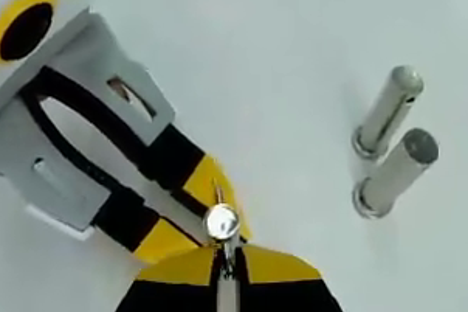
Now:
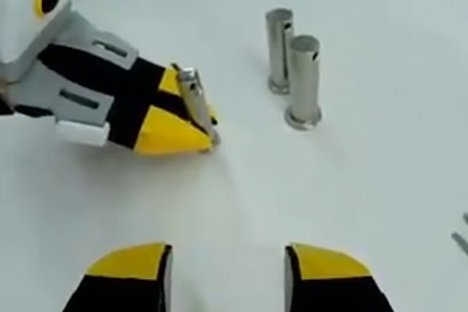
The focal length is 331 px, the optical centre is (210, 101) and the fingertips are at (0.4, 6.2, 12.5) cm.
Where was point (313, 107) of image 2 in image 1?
[389, 200]
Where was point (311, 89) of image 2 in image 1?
[399, 192]
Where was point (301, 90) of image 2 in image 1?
[388, 179]
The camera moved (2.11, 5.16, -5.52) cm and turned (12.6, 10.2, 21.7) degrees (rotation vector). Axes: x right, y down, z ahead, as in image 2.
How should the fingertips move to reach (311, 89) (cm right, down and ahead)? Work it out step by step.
In image 1: (399, 192)
Lens distortion: significant, but it mostly cancels in the depth
With the camera's turn undone = (399, 192) rotated by (-12.6, -10.2, -21.7) degrees = (369, 196)
Shift in y = 196 - 89 = 107 px
Pixels from centre = 196 - 101 = 95 px
Depth = (focal length × move down - pixels from centre × move ahead) / shift = (331 × 5.16 - 95 × (-5.52)) / 107 = (1707.96 - (-524.4)) / 107 = 2232.36 / 107 = 20.9 cm
Right of the camera ≈ 6.6 cm
Down from the camera ≈ -0.8 cm
From the fingertips = (right, down, depth) - fingertips = (6.6, -0.8, 20.9) - (0.4, 6.2, 12.5) = (6.2, -7.0, 8.4) cm
Between the fingers? no
